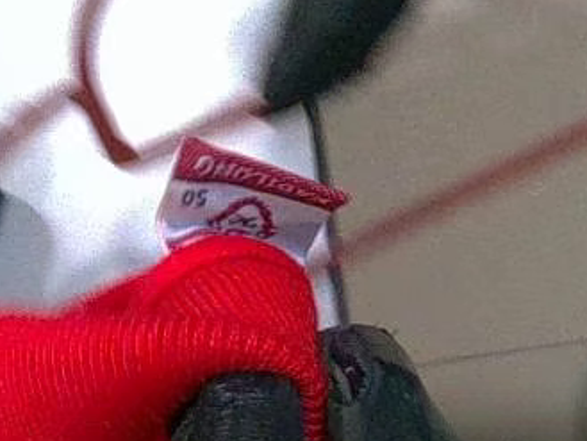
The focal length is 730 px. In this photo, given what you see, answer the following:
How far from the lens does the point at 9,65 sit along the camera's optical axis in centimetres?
32.8

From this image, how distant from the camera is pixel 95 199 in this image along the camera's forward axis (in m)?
0.282

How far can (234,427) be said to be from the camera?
0.212ft

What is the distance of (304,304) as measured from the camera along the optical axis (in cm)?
8.5

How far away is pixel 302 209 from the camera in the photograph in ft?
0.365

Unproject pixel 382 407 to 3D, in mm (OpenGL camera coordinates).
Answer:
(9, -18, -69)

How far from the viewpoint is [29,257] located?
0.925ft

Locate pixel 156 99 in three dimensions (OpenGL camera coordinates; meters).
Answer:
(-0.055, 0.048, -0.289)

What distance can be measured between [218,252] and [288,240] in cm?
2.2

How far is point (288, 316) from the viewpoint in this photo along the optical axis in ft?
0.259

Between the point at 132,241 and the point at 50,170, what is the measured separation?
2.20 inches

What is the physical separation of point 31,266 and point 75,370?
21.6 centimetres

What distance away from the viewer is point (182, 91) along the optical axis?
11.24 inches

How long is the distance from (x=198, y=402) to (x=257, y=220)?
41 mm
